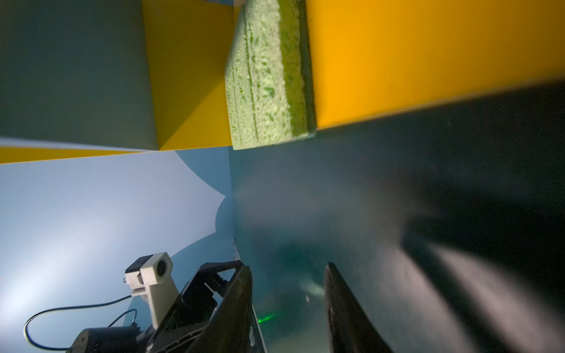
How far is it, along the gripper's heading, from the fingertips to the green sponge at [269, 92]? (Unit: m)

0.07 m from the fingertips.

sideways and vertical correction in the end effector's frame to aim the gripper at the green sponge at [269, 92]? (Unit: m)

It's 0.01 m to the left and 0.07 m up in the gripper's frame.

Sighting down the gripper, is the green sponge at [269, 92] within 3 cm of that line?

No.

